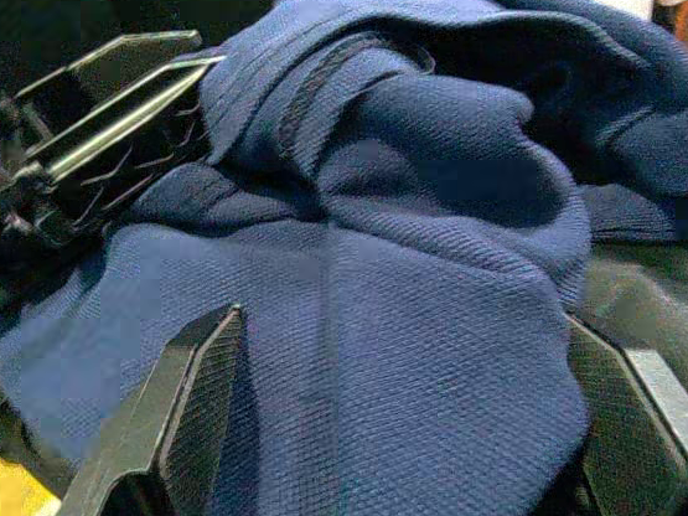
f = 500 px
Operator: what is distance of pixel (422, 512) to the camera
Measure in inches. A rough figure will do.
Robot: 3 in.
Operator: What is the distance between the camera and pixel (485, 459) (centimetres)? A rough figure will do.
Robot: 7 cm.
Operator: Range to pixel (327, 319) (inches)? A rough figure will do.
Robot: 4 in.
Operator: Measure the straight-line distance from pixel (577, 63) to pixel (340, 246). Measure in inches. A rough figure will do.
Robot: 3 in.
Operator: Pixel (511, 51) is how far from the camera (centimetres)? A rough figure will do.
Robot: 12 cm.
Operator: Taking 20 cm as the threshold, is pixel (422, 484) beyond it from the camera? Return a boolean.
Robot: False
